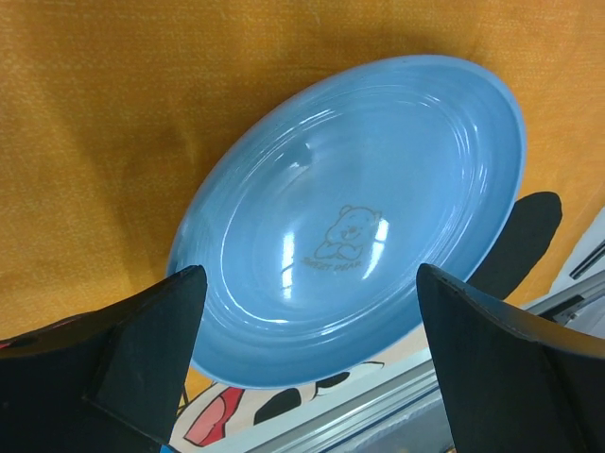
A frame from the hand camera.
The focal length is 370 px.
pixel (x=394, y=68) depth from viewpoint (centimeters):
12.9
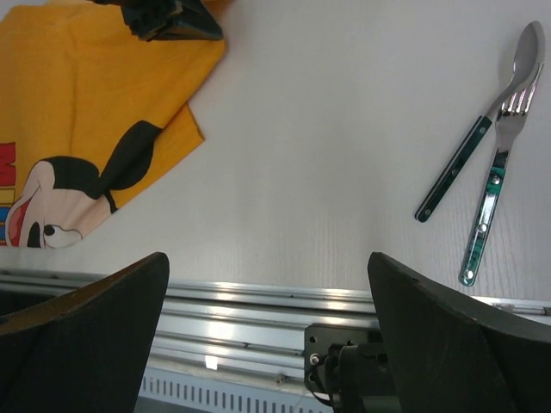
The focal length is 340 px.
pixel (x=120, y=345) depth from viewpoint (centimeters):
10.1
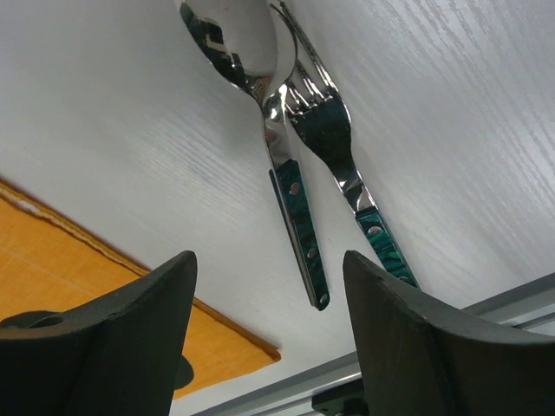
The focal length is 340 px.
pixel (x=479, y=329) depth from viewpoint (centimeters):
6.9
